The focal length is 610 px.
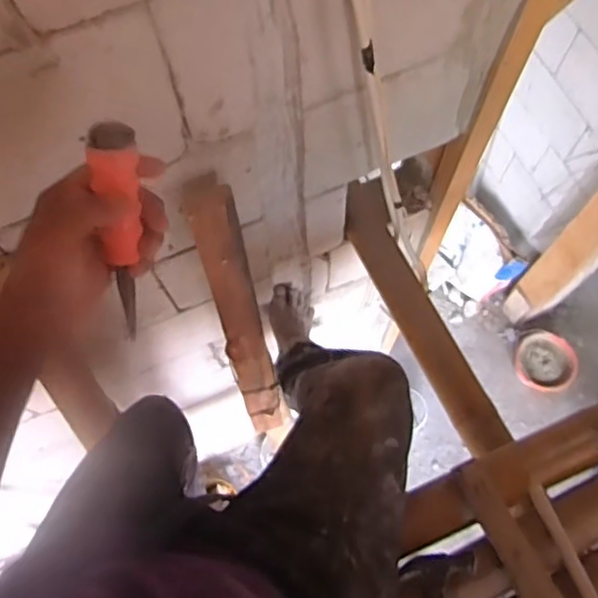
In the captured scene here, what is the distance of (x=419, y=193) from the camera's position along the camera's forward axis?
1.006 m

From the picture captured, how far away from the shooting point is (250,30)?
51.8 centimetres

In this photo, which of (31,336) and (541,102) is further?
(541,102)

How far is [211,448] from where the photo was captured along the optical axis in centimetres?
218.2

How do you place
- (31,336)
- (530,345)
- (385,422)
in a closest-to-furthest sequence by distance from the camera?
(31,336) < (385,422) < (530,345)

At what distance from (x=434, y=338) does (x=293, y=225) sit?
267 millimetres

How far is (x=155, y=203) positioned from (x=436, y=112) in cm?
46.2

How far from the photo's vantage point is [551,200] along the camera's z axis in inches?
79.72

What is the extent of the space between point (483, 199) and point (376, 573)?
6.626 ft

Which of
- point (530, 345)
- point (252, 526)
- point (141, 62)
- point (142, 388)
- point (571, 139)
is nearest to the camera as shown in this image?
point (141, 62)

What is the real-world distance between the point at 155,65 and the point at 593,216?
159.8 centimetres

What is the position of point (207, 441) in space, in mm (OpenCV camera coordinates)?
(-328, 511, 2182)

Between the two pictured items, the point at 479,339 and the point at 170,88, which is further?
the point at 479,339

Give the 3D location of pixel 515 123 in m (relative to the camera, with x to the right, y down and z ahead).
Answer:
(0.726, -0.586, 2.041)

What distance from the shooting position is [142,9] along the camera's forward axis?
457mm

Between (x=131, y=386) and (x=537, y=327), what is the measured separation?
171.2cm

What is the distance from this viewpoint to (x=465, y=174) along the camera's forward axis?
935 mm

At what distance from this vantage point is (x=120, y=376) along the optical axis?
1.086 metres

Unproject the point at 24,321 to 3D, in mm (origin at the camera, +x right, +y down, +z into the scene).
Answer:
(-184, 15, 408)

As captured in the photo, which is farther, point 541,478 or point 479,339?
point 479,339

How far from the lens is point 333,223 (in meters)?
0.945

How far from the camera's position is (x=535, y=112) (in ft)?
6.328

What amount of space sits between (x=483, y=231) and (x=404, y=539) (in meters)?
1.667
